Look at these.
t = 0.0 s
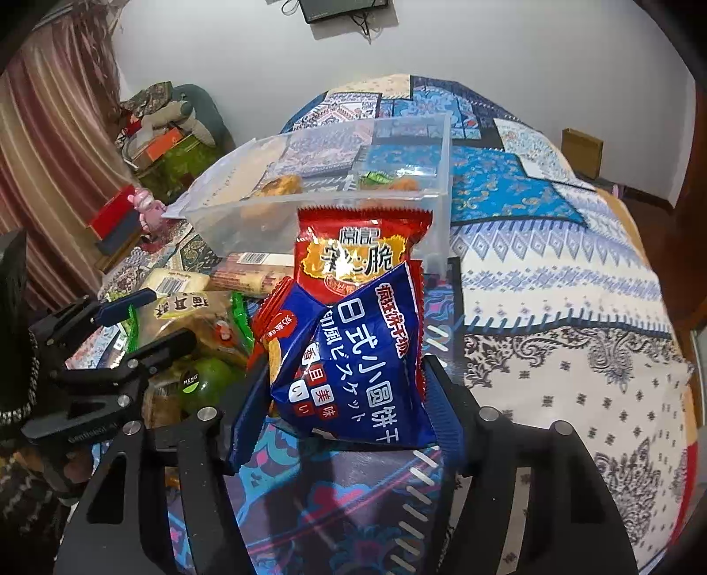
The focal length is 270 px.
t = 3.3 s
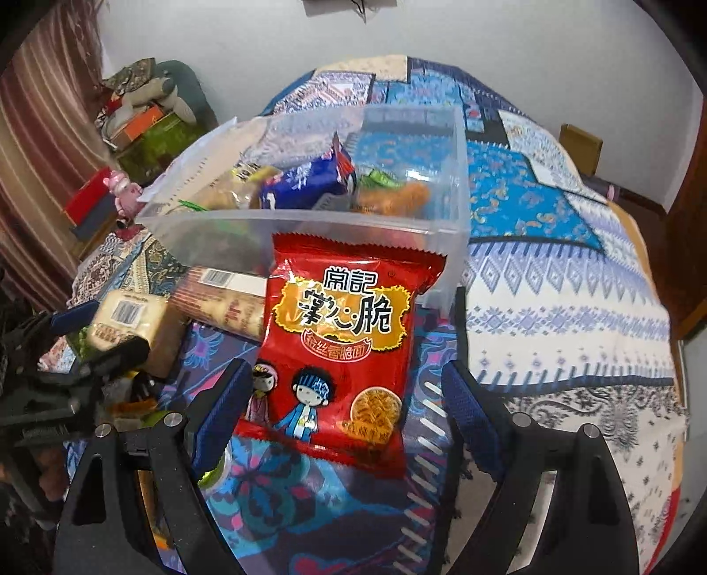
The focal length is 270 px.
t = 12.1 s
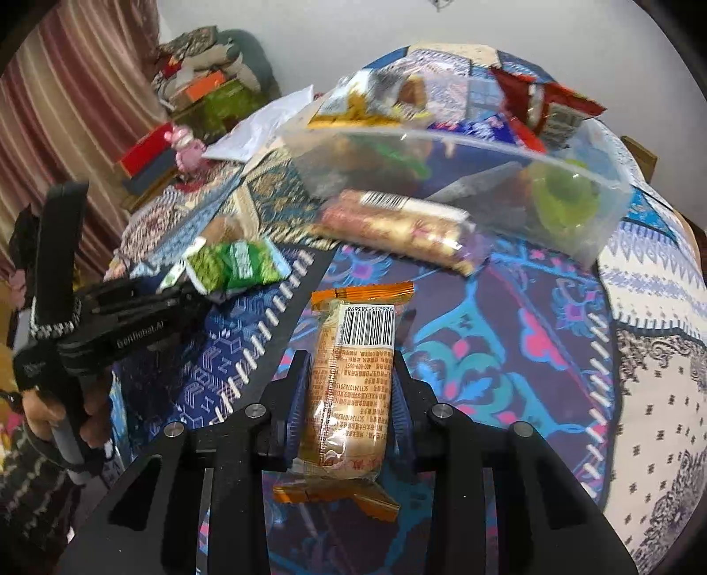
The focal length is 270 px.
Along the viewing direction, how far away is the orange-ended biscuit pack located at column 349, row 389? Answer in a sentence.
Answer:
The camera sees the orange-ended biscuit pack located at column 349, row 389 at a depth of 4.0 inches.
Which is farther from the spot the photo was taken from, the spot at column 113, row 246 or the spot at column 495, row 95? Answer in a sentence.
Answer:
Between the spot at column 495, row 95 and the spot at column 113, row 246, the one that lies farther from the camera is the spot at column 113, row 246.
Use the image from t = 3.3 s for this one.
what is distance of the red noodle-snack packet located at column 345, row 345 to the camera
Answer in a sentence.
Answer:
The image puts the red noodle-snack packet located at column 345, row 345 at a depth of 4.7 inches.
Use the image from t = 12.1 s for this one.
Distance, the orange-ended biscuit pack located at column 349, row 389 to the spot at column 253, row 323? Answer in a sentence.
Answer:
The direct distance between the orange-ended biscuit pack located at column 349, row 389 and the spot at column 253, row 323 works out to 3.6 inches.
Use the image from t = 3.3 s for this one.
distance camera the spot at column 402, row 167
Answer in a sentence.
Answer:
By my estimate, the spot at column 402, row 167 is 9.9 inches from the camera.
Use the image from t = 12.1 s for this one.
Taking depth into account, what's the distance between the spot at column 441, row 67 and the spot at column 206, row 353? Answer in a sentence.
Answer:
The distance from the spot at column 441, row 67 to the spot at column 206, row 353 is 22.1 inches.
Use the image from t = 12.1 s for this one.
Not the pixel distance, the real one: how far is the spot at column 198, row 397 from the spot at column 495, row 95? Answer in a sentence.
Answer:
The spot at column 495, row 95 lies at a distance from the spot at column 198, row 397 of about 14.3 inches.
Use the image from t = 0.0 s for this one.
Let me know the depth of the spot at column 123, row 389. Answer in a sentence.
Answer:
The spot at column 123, row 389 lies at roughly 3.8 inches from the camera.
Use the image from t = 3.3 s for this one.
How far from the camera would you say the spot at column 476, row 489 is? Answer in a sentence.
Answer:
The z-distance from the camera to the spot at column 476, row 489 is 3.8 inches.
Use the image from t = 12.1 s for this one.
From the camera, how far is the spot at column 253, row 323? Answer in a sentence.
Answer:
The depth of the spot at column 253, row 323 is 6.6 inches.
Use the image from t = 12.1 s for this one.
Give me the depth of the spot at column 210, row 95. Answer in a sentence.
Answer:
The estimated depth of the spot at column 210, row 95 from the camera is 40.2 inches.
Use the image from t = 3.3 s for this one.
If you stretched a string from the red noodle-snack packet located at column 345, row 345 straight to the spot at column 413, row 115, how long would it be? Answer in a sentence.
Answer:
The straight-line distance between the red noodle-snack packet located at column 345, row 345 and the spot at column 413, row 115 is 7.9 inches.
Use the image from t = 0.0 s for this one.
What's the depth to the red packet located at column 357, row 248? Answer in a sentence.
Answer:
The distance between the camera and the red packet located at column 357, row 248 comes out to 6.4 inches.
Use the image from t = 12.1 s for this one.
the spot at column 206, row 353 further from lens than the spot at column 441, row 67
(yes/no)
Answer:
no
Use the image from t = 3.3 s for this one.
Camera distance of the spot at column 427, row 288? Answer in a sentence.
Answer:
The camera is separated from the spot at column 427, row 288 by 5.0 inches.
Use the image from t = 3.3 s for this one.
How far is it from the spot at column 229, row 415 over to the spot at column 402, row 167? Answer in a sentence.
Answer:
Between the spot at column 229, row 415 and the spot at column 402, row 167, the distance is 10.2 inches.
